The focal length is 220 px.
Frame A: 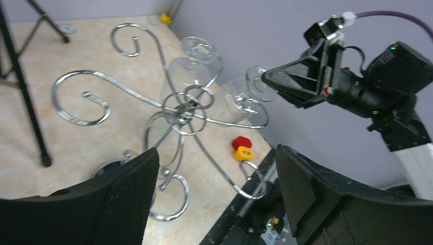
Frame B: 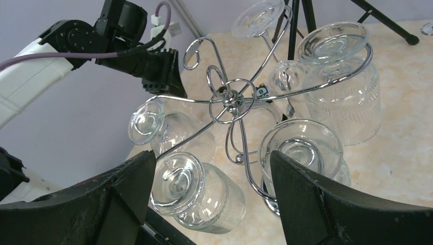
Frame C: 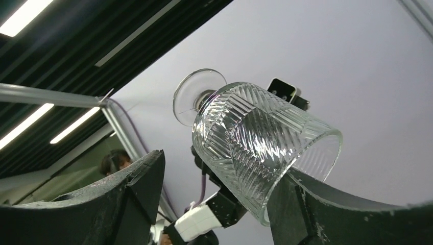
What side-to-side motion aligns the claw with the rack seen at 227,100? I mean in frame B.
0.6 inches to the right
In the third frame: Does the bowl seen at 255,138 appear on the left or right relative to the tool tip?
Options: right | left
right
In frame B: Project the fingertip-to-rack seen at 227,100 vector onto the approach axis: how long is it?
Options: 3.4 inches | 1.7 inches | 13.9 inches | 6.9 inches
3.4 inches
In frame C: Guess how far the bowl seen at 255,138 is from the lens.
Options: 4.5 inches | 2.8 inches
4.5 inches
